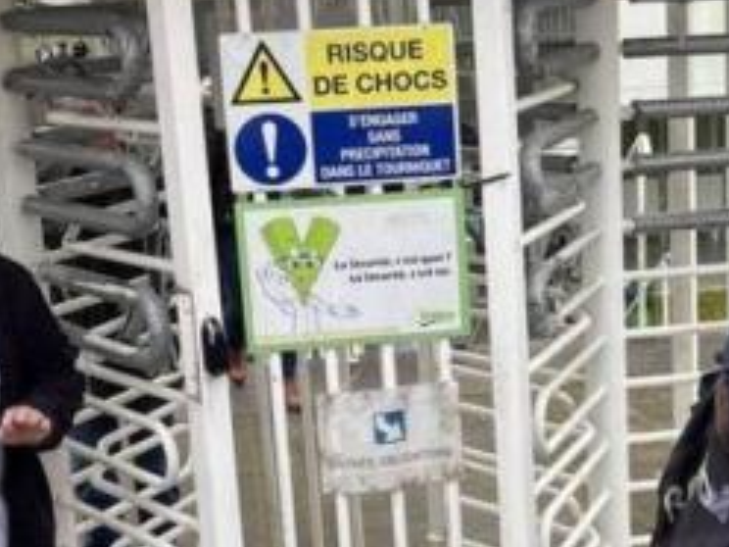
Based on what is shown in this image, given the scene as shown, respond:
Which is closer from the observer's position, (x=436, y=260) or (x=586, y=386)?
(x=436, y=260)

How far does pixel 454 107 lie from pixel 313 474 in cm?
153

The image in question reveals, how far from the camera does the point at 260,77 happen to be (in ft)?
8.17

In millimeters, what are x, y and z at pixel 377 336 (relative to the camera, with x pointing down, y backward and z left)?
(127, -2652, -31)

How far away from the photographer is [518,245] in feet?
8.87

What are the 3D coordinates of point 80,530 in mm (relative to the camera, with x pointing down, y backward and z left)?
(616, -3251, 678)

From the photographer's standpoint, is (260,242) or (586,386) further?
(586,386)

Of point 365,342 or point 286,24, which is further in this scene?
point 286,24

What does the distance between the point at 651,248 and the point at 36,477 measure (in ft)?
16.8

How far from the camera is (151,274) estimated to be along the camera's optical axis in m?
2.98

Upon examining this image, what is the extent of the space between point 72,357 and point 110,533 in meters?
1.09

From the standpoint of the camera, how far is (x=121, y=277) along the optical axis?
3.37 metres

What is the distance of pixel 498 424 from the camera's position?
9.31 ft

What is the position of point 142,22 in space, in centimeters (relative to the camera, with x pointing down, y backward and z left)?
(-53, -268, 46)

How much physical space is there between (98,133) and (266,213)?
0.69m

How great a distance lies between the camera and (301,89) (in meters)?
2.51

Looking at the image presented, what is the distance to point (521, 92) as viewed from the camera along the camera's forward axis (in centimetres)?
301

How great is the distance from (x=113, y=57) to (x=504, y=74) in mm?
863

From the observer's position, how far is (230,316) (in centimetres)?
305

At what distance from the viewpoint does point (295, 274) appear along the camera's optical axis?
2.62 meters

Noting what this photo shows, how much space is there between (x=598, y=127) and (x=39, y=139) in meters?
1.34
